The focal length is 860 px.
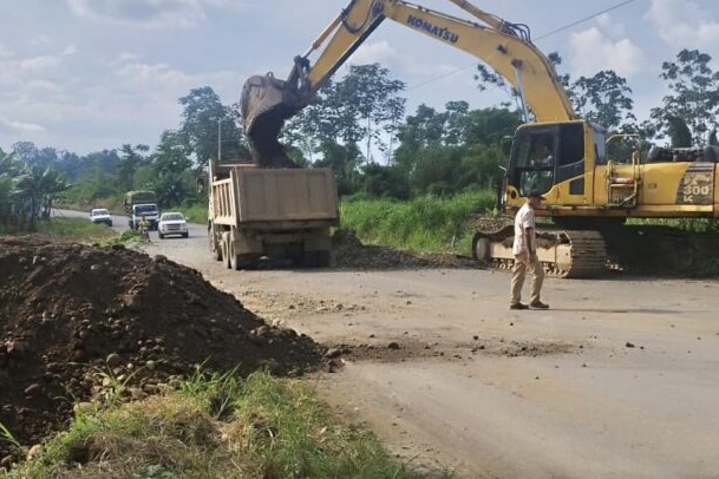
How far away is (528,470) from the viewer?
4959 mm

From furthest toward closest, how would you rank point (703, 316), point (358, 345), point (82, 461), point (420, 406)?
point (703, 316) > point (358, 345) > point (420, 406) > point (82, 461)

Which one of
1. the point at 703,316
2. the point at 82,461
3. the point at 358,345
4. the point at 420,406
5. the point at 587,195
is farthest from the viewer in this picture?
the point at 587,195

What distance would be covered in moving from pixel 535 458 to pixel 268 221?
45.2 ft

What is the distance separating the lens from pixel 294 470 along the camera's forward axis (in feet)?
14.2

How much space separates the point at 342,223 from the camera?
106 feet

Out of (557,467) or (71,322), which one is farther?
(71,322)

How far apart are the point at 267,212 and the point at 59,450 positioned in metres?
14.1

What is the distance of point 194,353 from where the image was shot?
6915 mm

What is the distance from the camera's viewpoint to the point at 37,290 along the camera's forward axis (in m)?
7.66

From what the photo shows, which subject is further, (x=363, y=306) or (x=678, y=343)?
(x=363, y=306)

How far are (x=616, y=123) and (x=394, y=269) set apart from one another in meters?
41.2

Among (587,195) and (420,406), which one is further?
(587,195)

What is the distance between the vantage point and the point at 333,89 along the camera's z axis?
65.0m

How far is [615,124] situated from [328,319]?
48450 mm

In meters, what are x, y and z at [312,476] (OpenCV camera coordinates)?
(-0.24, 1.19, 4.32)

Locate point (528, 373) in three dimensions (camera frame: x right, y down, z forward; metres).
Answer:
(1.46, 1.16, 7.43)

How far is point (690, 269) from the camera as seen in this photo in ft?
54.6

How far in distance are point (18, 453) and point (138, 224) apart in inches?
1512

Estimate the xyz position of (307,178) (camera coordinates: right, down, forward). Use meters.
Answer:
(-1.14, -1.33, 18.90)

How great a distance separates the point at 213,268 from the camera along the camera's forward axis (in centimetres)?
1998

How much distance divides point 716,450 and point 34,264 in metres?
6.15

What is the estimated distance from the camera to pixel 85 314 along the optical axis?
7.20 meters
